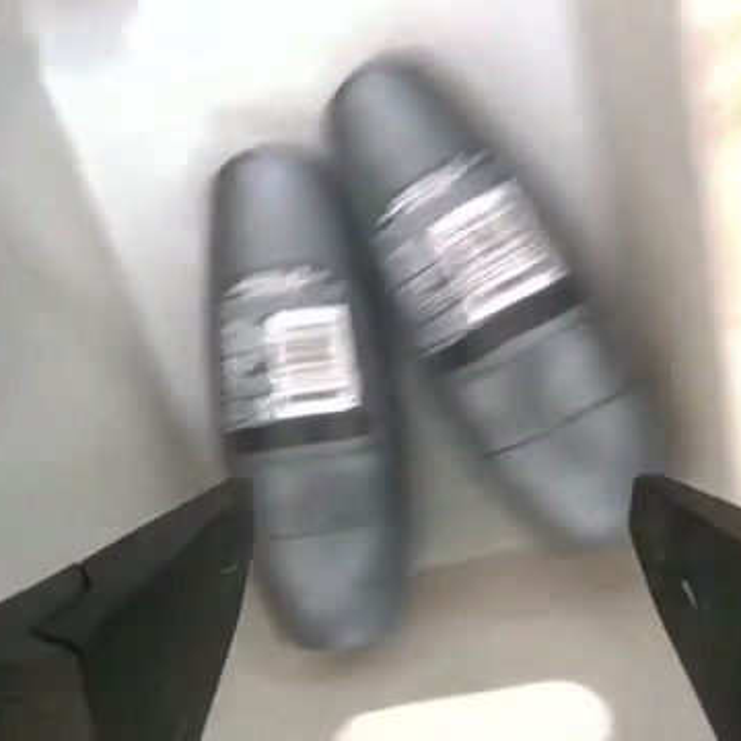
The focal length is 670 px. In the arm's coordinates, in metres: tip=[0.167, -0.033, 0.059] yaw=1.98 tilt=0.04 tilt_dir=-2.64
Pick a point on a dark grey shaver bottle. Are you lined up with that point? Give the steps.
Dark grey shaver bottle: pixel (538, 394)
Going straight down, the gripper lands at: (435, 400)
Error right in the image ≈ 0.021 m
Error up in the image ≈ 0.004 m
Image right, in the arm's axes = (cos(yaw), sin(yaw)) = (cos(1.98), sin(1.98)) = (-0.398, 0.917)
Image up, in the arm's axes = (-sin(yaw), cos(yaw)) = (-0.917, -0.398)
Move = error right × image right + error up × image up = 0.021 × (-0.398, 0.917) + 0.004 × (-0.917, -0.398) = (-0.012, 0.018) m
Target = tip + move = (0.167, -0.033) + (-0.012, 0.018) = (0.155, -0.015) m
Length of the move = √((-0.012)² + 0.018²) = 0.022 m
Lined up (within 0.02 m)? 0.022 ≥ 0.02, so no
